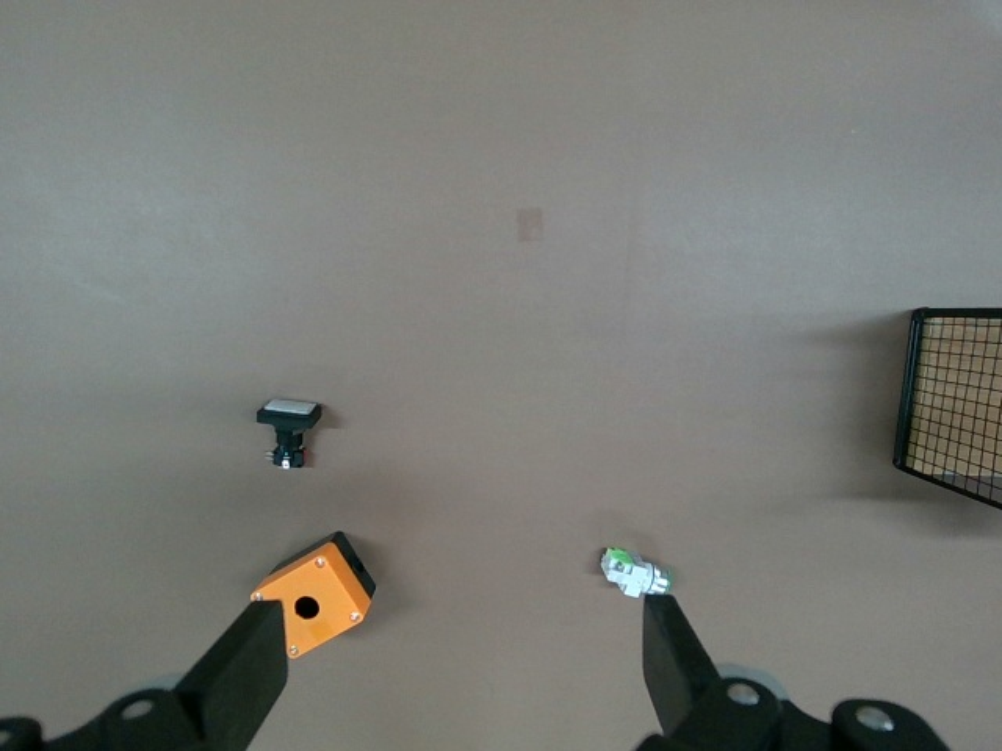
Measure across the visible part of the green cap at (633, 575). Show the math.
Real size ≈ 3.7 cm
Endpoints: (625, 593), (643, 558)
Apparent size = sqrt((643 - 625)^2 + (593 - 558)^2) = 39 px
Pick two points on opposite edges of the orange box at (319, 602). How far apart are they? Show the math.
Real size ≈ 7.8 cm
Endpoints: (293, 559), (338, 634)
Apparent size = sqrt((338 - 293)^2 + (634 - 559)^2) = 87 px
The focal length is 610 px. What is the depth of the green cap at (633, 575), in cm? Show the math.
Depth = focal length * real size / apparent size = 610 * 3.7 / 39 = 57.9 cm
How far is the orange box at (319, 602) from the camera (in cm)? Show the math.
Depth = focal length * real size / apparent size = 610 * 7.8 / 87 = 54.7 cm
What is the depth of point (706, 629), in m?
0.612
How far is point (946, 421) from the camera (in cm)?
55.1
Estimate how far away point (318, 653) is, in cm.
60.7
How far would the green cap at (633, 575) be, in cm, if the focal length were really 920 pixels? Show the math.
Depth = focal length * real size / apparent size = 920 * 3.7 / 39 = 87.3 cm
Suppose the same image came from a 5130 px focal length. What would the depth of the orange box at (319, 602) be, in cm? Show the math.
Depth = focal length * real size / apparent size = 5130 * 7.8 / 87 = 459.9 cm
